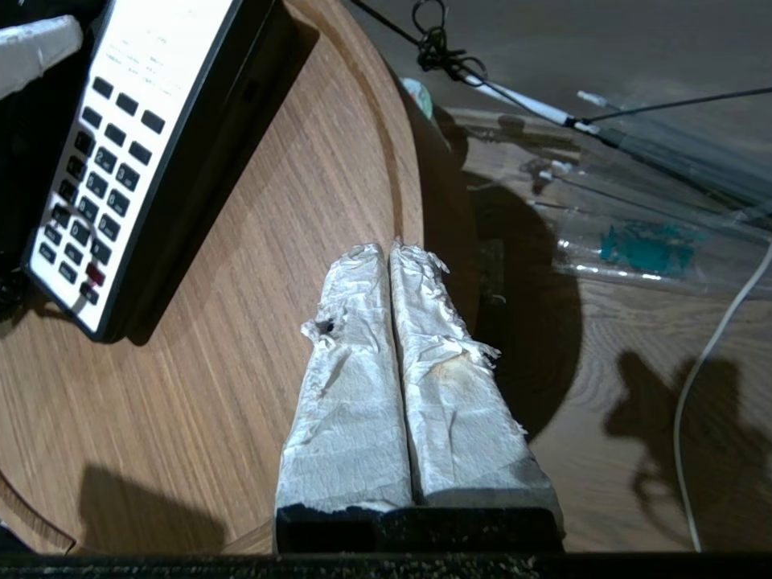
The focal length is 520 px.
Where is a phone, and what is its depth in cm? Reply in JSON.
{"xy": [186, 65], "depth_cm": 25.0}
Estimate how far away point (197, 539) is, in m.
0.30
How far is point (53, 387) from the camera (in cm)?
36.2
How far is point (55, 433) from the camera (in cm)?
35.8
